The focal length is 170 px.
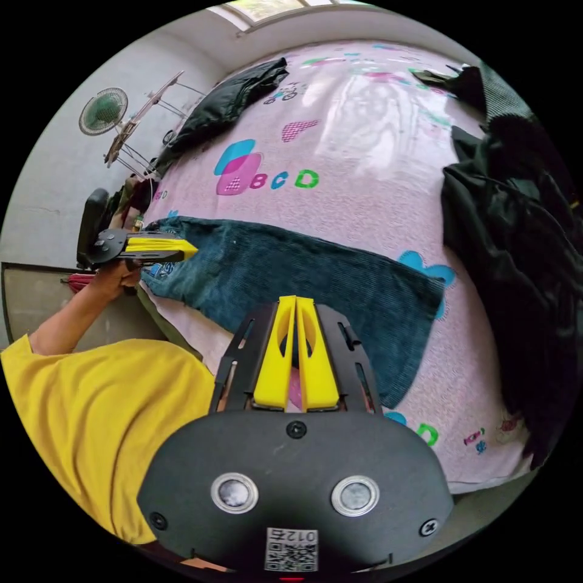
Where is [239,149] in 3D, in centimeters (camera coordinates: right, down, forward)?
(-16.1, -45.1, 38.8)

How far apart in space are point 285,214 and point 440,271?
0.272m

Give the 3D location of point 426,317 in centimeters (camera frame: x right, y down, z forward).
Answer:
(18.3, 2.8, 18.9)

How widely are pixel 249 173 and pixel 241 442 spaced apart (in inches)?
18.89

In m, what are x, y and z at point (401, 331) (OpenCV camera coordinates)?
(0.148, 0.046, 0.202)

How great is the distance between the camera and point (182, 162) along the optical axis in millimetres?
588

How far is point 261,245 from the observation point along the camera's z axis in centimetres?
28.3

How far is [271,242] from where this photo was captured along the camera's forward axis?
27.5 centimetres

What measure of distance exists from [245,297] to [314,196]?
0.706 ft

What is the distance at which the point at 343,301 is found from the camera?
0.760 feet

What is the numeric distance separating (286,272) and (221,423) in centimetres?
23.3

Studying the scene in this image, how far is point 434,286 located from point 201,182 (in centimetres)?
67.3

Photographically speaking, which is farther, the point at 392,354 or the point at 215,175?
the point at 215,175

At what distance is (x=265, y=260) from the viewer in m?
0.278

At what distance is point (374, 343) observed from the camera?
21.5 centimetres

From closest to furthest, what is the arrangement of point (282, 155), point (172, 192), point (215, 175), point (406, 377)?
point (406, 377)
point (282, 155)
point (215, 175)
point (172, 192)

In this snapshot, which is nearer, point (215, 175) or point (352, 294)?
point (352, 294)

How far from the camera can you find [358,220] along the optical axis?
23.7cm

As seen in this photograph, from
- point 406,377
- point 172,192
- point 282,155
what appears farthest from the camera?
point 172,192

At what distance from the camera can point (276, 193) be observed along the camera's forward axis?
1.005ft

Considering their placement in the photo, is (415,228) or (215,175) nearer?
(415,228)

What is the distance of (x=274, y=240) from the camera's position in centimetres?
27.2

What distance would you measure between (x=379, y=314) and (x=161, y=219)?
0.715m
